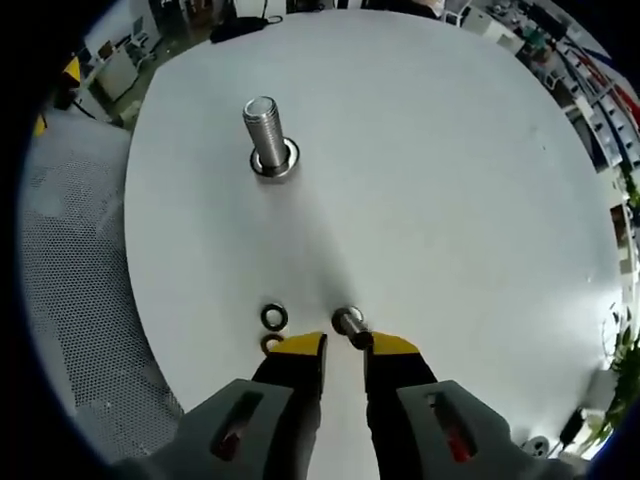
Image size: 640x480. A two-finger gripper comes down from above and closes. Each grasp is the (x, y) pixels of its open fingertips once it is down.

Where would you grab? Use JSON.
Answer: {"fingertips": [[238, 151], [299, 130]]}

